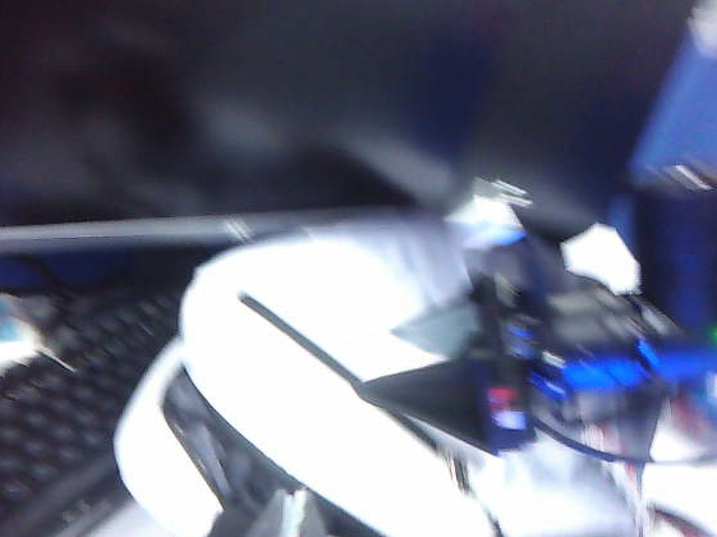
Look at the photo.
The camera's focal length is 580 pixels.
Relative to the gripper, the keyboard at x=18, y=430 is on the left.
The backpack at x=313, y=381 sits 40 cm from the camera.
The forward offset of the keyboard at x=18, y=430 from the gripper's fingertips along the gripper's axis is 21 cm.
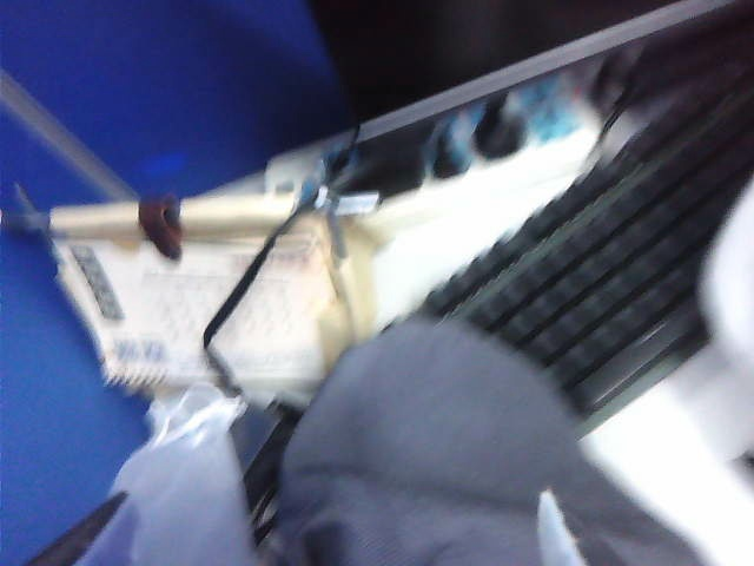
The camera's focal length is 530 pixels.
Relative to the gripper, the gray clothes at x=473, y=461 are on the right.
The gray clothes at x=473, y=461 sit 26 cm from the camera.
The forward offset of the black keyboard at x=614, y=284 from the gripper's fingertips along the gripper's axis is 24 cm.
